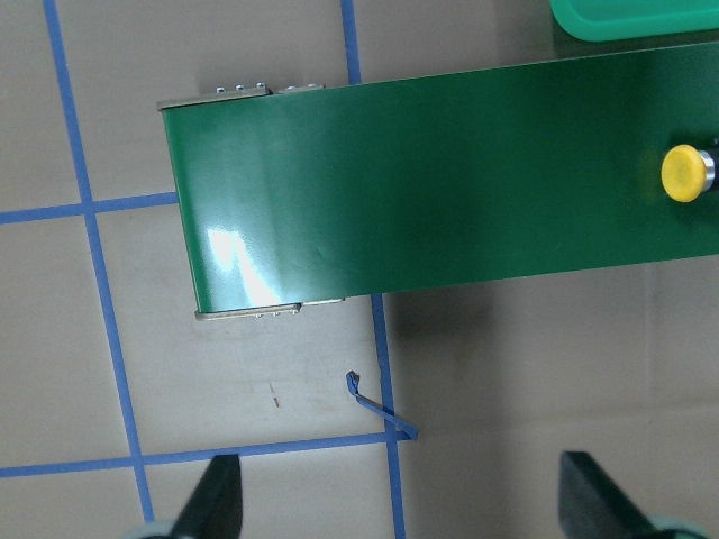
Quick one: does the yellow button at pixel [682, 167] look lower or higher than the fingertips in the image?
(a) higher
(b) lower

(a) higher

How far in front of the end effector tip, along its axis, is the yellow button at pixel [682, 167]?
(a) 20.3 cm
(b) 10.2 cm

(a) 20.3 cm

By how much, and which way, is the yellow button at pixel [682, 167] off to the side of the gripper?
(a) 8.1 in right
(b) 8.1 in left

(a) 8.1 in right

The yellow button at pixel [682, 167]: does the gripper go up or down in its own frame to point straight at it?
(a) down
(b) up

(b) up

